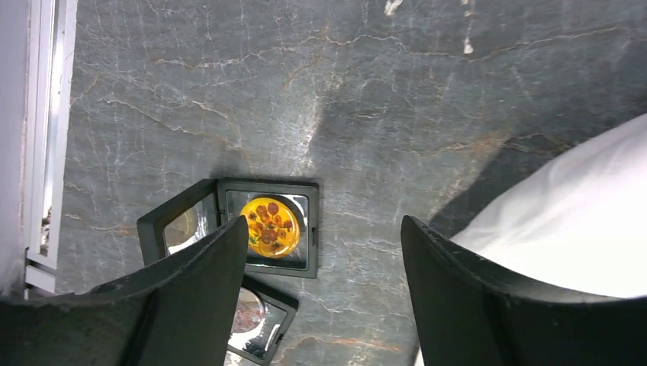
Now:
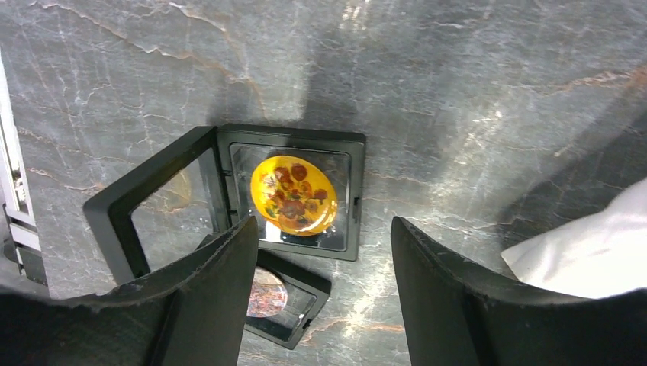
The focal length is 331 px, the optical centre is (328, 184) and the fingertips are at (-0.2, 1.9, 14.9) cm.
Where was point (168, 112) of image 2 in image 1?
[182, 170]
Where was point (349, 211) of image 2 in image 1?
[308, 238]
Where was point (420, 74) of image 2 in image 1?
[350, 144]
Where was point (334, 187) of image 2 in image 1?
[298, 220]
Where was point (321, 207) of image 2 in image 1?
[288, 233]
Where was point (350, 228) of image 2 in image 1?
[310, 251]
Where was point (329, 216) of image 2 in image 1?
[295, 241]
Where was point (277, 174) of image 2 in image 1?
[258, 211]
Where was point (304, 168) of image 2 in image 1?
[276, 205]
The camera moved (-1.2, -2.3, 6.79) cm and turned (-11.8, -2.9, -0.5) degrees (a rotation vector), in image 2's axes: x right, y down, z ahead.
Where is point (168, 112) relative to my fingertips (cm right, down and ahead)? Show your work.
Same point in image 1: (182, 170)
Lens distortion: small
Corrected for the turn = (182, 170) rotated by (11.8, 2.9, 0.5) degrees = (198, 100)
Shift in x = 198 - 168 = 30 px
Pixels from centre = 198 - 328 = -130 px
Depth = (focal length · move right - pixels from centre · move ahead) / shift = (331 · (-1.2) - (-130) · 6.79) / 30 = (-397.2 - (-882.7)) / 30 = 485.5 / 30 = 16.2 cm
Right of the camera = (x - centre x) · depth / focal length = (168 - 328) · 16.2 / 331 = -7.8 cm
Down from the camera = (y - centre y) · depth / focal length = (112 - 184) · 16.2 / 331 = -3.5 cm
From the fingertips = (right, down, depth) - fingertips = (-7.8, -3.5, 16.2) - (-0.2, 1.9, 14.9) = (-7.6, -5.4, 1.3) cm
Would the fingertips close on that exact spot? no
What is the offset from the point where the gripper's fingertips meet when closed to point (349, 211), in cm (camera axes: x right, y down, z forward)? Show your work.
Same point in image 1: (308, 238)
Lens distortion: small
Corrected for the turn = (308, 238) rotated by (11.8, 2.9, 0.5) degrees = (325, 169)
Shift in y = 169 - 211 = -42 px
Pixels from centre = 169 - 184 = -15 px
Depth = (focal length · move down - pixels from centre · move ahead) / shift = (331 · (-2.3) - (-15) · 6.79) / (-42) = (-761.3 - (-101.85)) / (-42) = -659.45 / (-42) = 15.7 cm
Right of the camera = (x - centre x) · depth / focal length = (349 - 328) · 15.7 / 331 = 1.0 cm
Down from the camera = (y - centre y) · depth / focal length = (211 - 184) · 15.7 / 331 = 1.3 cm
From the fingertips = (right, down, depth) - fingertips = (1.0, 1.3, 15.7) - (-0.2, 1.9, 14.9) = (1.2, -0.6, 0.8) cm
Would the fingertips close on that exact spot? maybe
